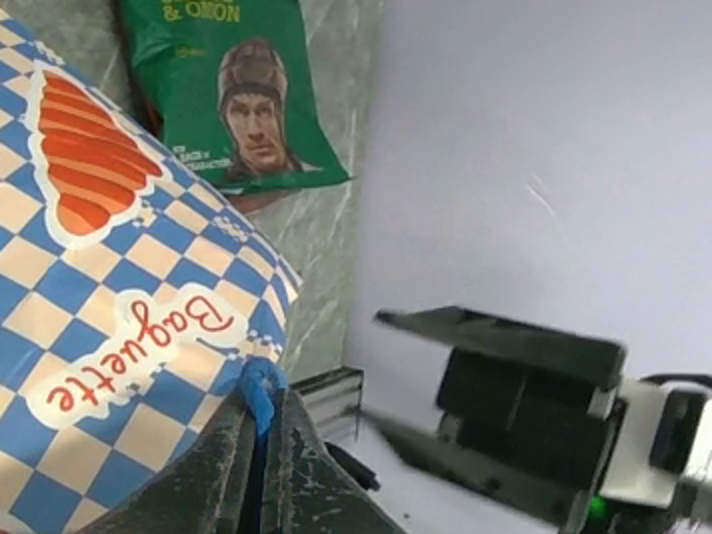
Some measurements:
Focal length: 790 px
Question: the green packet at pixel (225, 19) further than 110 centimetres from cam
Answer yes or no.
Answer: No

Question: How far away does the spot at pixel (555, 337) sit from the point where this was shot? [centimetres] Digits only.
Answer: 39.7

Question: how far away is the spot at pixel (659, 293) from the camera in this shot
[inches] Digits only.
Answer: 33.5

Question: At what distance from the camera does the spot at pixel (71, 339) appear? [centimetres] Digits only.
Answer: 17.1

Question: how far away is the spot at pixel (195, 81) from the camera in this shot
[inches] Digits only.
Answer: 22.1

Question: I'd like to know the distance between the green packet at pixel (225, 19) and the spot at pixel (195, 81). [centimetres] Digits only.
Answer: 5.8

